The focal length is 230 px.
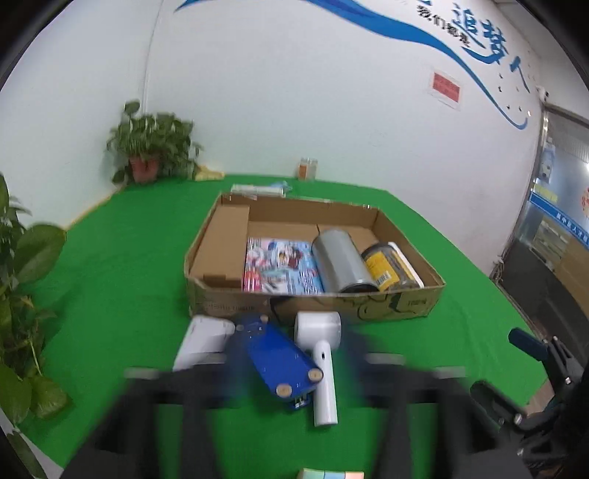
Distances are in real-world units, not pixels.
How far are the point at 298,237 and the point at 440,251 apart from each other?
0.482 m

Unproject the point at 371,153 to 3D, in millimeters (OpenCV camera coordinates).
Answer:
(409, -546, 1082)

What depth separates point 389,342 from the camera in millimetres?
331

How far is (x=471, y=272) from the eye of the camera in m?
0.559

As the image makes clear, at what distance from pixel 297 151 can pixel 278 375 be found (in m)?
1.025

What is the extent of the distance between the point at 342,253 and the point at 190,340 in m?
0.273

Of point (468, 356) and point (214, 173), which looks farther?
point (214, 173)

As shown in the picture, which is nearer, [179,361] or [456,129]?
[179,361]

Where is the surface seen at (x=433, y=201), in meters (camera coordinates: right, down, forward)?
(0.940, -0.366, 1.308)

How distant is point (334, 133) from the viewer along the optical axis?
100.1 centimetres

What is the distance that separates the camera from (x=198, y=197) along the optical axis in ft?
2.447

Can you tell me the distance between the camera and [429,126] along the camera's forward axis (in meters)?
1.018

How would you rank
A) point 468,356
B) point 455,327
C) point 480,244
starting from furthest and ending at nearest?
1. point 480,244
2. point 455,327
3. point 468,356

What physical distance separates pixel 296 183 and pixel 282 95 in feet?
1.432

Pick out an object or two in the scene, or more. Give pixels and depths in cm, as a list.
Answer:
- flat white case (203, 340): 27.1 cm
- white hair dryer (320, 353): 27.0 cm
- shallow cardboard box (401, 303): 34.5 cm
- yellow-labelled jar (387, 266): 36.3 cm
- magazine (281, 265): 41.0 cm
- grey can (340, 260): 36.6 cm

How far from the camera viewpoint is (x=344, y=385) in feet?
0.863

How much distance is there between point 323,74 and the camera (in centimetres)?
82.4

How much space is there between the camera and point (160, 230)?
528 mm
